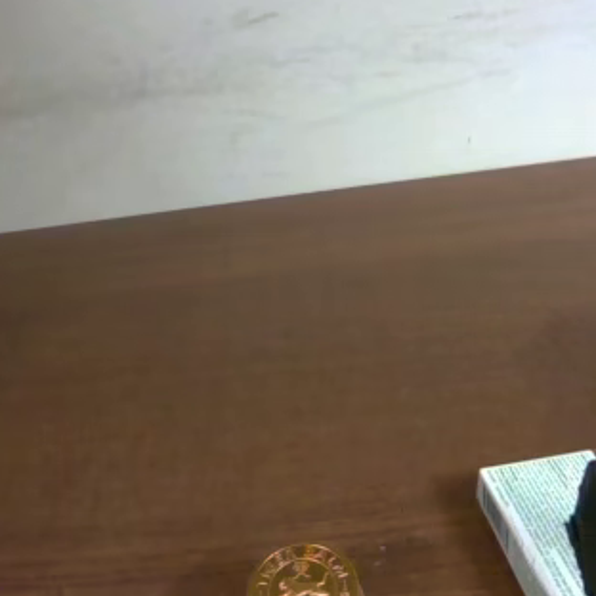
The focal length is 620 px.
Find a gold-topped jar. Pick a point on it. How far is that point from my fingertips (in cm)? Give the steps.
Where the fingertips would meet: pixel (275, 498), depth: about 9.5 cm
Gold-topped jar: pixel (306, 581), depth: about 20.7 cm
Ahead = object depth - fingertip depth = 20.7 - 9.5 = 11.2 cm
Right of the fingertips: about 0.9 cm
Down from the fingertips: about 6.8 cm
Distance = sqrt(ahead^2 + right^2 + down^2) = sqrt(11.2^2 + 0.9^2 + 6.8^2) = 13.1 cm
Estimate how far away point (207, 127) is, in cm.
58.8
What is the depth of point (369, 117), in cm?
58.0
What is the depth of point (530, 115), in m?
0.575
